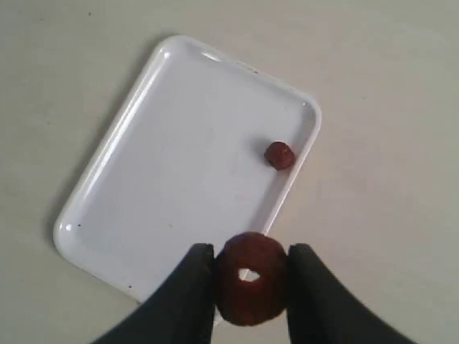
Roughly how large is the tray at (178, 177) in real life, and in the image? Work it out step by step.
Physical size ≈ 26.5 cm
Edge pixels: (124, 292), (251, 69)
Size in the image = √((251 - 124)² + (292 - 69)²) = 257 px
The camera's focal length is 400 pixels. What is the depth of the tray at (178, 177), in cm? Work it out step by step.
Depth = focal length · physical size / size in the image = 400 · 26.5 / 257 = 41.2 cm
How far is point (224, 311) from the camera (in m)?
0.107
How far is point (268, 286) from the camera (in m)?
0.106
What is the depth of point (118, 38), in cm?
44.7
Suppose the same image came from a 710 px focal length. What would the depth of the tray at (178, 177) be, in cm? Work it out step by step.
Depth = focal length · physical size / size in the image = 710 · 26.5 / 257 = 73.2 cm
